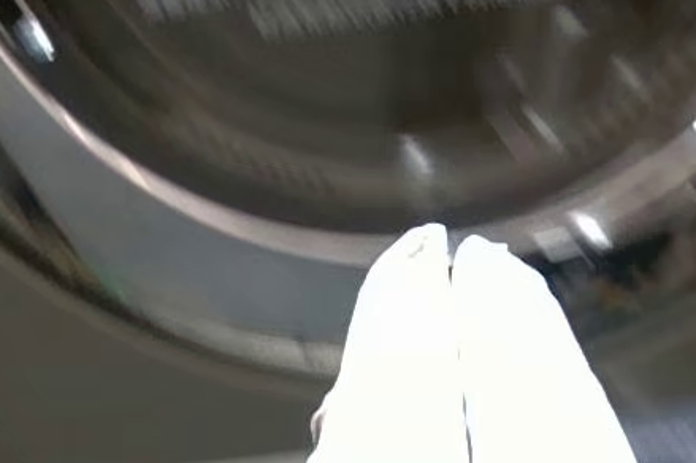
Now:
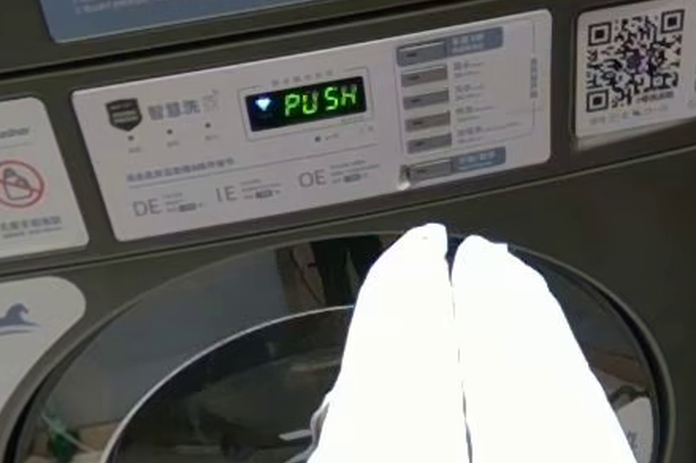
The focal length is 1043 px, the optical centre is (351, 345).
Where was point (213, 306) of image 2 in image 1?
out of view
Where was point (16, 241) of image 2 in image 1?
out of view
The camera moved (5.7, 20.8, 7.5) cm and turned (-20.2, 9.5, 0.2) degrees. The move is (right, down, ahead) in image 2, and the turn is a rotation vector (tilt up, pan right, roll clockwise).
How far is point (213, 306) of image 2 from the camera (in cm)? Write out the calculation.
Match in image 1: out of view, so can't triangulate
Depth by eye ≈ 69.4 cm
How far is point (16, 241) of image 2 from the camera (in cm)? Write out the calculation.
Match in image 1: out of view, so can't triangulate
Depth by eye ≈ 63.3 cm
